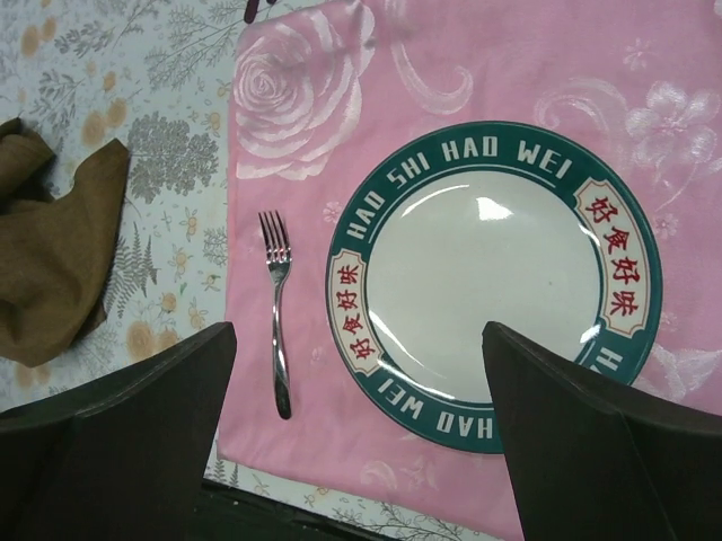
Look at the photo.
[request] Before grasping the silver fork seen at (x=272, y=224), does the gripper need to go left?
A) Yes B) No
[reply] A
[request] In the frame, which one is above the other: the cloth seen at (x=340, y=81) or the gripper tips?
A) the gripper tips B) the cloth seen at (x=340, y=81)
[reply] B
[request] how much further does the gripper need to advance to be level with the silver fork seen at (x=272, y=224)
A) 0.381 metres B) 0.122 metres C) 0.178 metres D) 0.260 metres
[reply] C
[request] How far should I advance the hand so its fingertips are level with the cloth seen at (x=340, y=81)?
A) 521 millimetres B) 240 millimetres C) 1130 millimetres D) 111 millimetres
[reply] B
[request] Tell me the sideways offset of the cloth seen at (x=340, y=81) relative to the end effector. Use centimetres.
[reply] 1.6 centimetres left
